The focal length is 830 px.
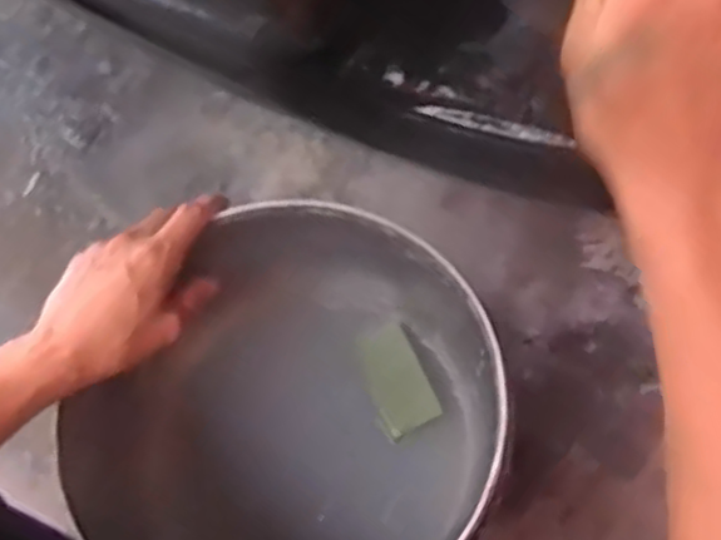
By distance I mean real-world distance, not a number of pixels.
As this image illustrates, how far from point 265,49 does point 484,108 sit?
0.165 metres

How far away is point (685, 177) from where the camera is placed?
12.96 inches

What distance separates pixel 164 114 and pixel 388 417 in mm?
524

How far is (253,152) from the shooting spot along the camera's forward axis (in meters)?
1.041

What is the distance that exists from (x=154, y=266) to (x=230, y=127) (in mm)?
498

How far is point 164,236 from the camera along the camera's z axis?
58.8 cm

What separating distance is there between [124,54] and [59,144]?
5.79 inches

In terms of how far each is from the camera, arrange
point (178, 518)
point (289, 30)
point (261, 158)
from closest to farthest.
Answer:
point (289, 30)
point (178, 518)
point (261, 158)

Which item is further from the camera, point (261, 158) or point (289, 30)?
point (261, 158)

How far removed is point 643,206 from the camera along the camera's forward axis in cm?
34.0

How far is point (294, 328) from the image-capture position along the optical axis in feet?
2.444

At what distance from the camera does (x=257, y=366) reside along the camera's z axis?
0.740 m

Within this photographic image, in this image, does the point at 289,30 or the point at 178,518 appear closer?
the point at 289,30

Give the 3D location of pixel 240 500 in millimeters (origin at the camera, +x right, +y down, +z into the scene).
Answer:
(-96, 189, 712)

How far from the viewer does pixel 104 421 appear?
68.7 cm

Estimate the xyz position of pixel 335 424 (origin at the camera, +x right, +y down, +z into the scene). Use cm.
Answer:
(-1.9, 13.3, 73.7)

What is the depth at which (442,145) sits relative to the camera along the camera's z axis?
638 millimetres

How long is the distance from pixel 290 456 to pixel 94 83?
60.8 centimetres

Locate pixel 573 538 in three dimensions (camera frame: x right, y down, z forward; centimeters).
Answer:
(22.1, 27.5, 84.7)

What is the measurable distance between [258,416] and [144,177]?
0.421 m

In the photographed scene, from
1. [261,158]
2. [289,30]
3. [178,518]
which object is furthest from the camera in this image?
[261,158]

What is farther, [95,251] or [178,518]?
[178,518]

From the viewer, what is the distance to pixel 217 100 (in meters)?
1.047
